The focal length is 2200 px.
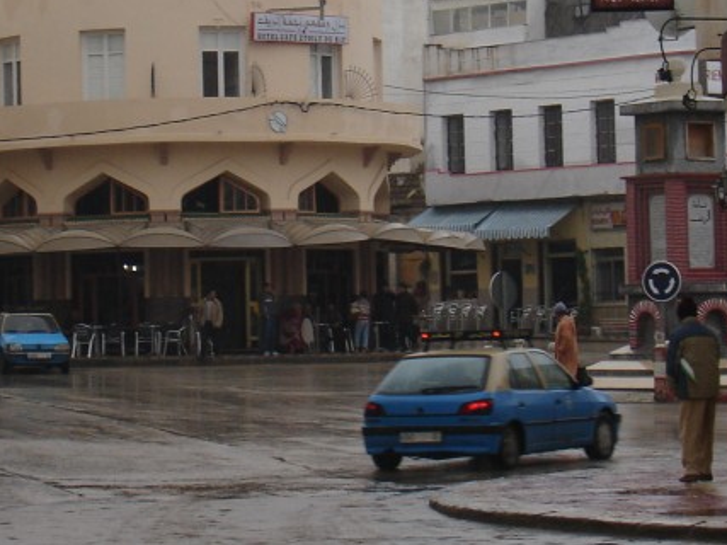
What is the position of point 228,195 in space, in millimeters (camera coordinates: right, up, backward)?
(-3766, 2168, -61603)

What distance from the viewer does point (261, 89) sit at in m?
61.1

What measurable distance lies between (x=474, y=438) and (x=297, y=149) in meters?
37.2

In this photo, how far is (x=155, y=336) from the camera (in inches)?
2300

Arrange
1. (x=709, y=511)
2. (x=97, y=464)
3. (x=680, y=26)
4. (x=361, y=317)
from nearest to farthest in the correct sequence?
(x=709, y=511) < (x=680, y=26) < (x=97, y=464) < (x=361, y=317)

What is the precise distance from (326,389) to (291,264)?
18279 mm

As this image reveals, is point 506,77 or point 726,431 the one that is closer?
point 726,431

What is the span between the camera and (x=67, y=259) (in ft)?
202

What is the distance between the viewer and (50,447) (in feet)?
95.4

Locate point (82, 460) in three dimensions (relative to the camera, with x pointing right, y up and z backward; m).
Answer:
(-3.43, -2.30, -26.92)

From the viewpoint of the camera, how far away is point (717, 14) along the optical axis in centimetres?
2214

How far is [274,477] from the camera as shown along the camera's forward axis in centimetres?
2459

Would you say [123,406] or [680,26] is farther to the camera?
[123,406]

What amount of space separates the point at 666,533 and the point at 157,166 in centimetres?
4402

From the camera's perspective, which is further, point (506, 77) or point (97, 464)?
point (506, 77)

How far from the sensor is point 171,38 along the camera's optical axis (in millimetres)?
61009

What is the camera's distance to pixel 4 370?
51.0 m

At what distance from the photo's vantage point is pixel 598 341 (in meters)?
64.8

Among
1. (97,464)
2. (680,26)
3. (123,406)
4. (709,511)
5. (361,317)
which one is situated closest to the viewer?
(709,511)

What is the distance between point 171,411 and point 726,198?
17780 mm

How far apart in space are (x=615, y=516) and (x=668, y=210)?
2144 cm

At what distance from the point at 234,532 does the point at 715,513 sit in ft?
13.1

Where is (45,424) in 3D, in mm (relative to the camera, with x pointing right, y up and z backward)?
(-4833, -2315, -33397)
